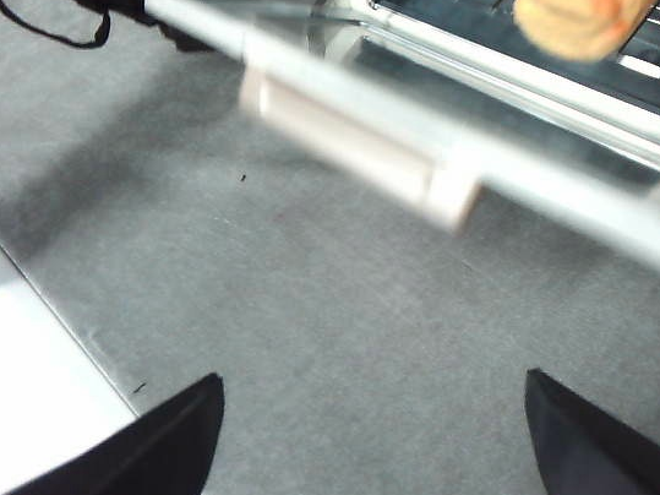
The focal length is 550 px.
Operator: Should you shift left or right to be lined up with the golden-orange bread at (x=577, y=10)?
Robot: Right.
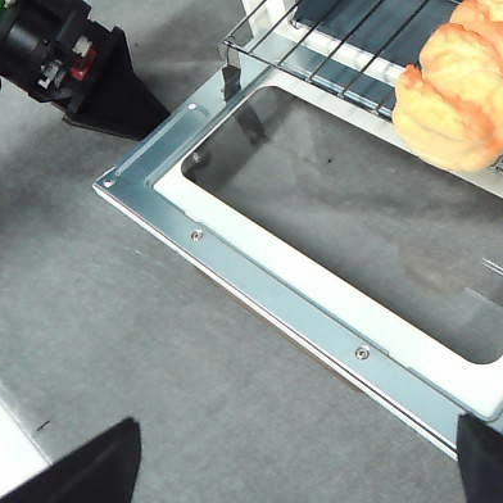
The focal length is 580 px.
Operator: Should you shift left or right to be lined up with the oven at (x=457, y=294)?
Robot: Right.
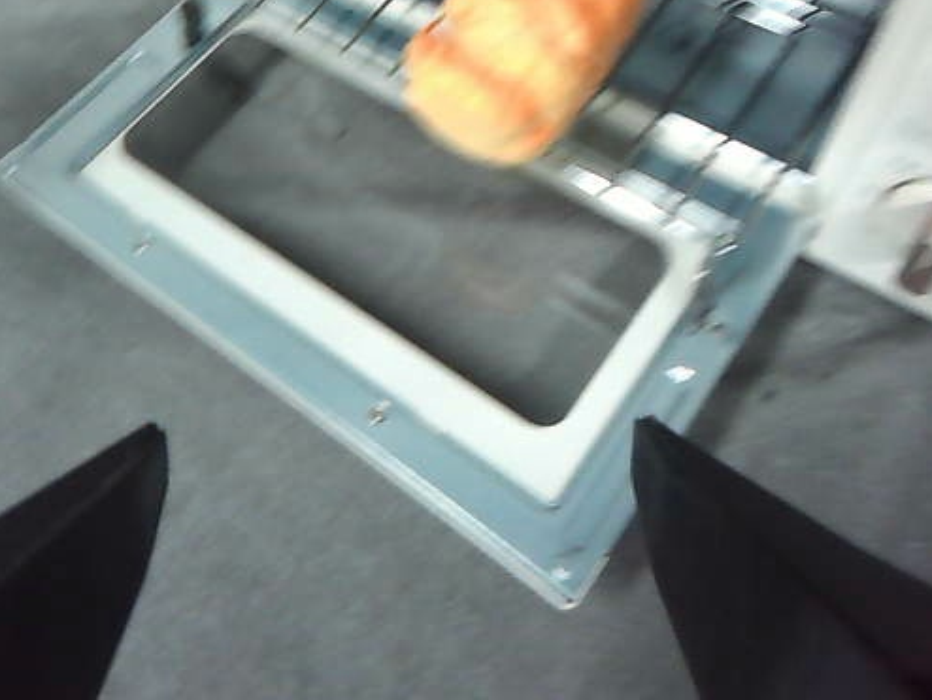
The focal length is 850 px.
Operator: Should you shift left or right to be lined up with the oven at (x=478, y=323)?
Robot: Right.
